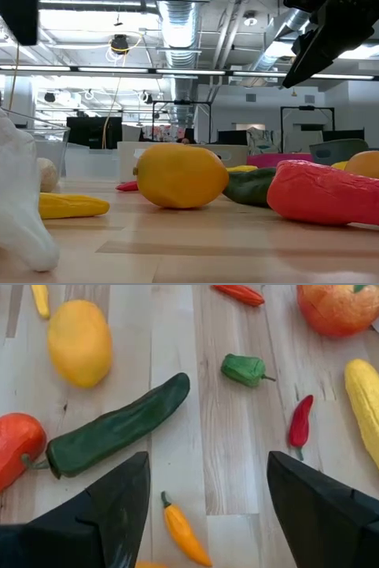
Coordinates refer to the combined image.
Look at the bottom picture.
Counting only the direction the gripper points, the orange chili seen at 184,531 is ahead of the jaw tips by 8.2 cm.
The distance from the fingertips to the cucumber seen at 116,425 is 13.5 cm.
